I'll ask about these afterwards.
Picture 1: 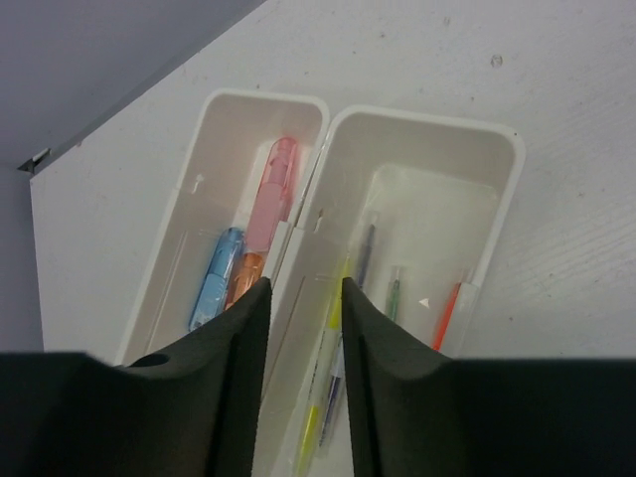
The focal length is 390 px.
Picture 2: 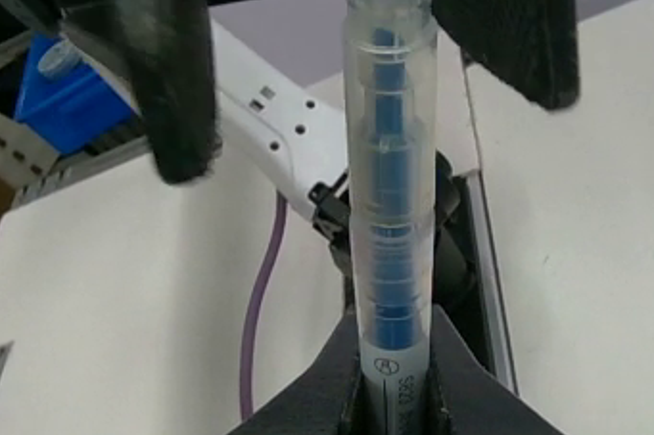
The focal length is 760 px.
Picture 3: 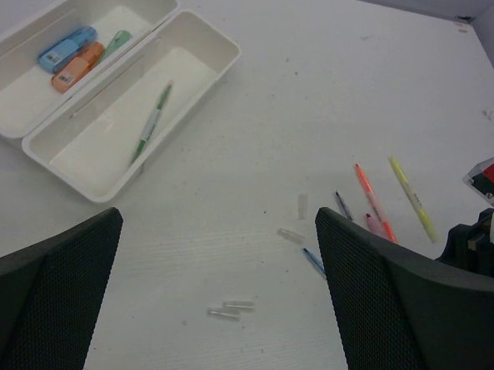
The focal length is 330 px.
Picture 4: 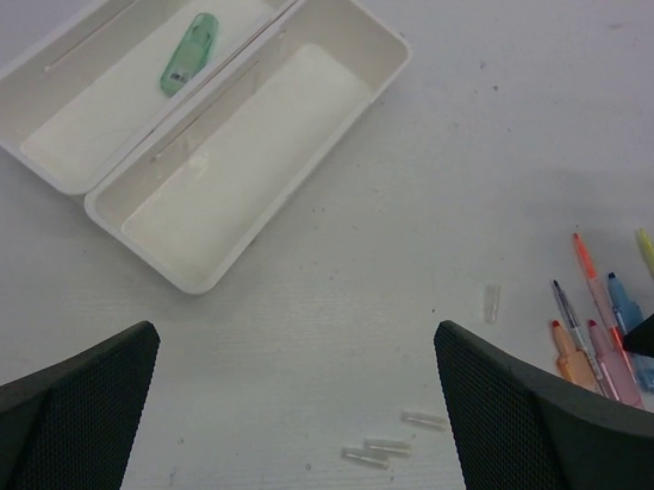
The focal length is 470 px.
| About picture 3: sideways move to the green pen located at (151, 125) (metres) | left 0.090 |
